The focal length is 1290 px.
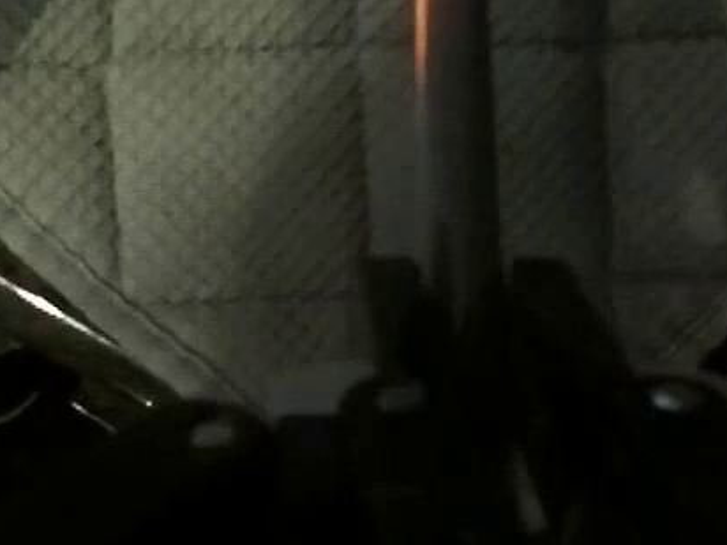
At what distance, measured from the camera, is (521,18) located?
10.61 inches

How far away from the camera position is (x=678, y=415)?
129mm

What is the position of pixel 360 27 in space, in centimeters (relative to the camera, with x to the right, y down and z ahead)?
(-0.1, -5.0, 26.5)

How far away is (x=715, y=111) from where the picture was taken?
0.280 m

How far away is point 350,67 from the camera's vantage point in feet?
0.875

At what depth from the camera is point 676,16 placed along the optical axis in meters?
0.276

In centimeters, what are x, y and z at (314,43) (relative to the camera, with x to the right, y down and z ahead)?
(-1.0, -4.7, 26.5)

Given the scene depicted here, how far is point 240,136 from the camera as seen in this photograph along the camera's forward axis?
0.265m

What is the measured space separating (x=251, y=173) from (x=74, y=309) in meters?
0.048

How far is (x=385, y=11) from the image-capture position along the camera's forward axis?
0.264 meters

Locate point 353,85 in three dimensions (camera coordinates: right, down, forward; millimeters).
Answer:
(-2, -39, 267)

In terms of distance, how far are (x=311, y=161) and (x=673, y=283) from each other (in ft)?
0.269

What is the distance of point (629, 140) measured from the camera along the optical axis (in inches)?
10.91

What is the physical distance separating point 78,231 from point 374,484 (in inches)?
6.55

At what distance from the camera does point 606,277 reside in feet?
0.924

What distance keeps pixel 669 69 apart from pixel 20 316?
147 mm
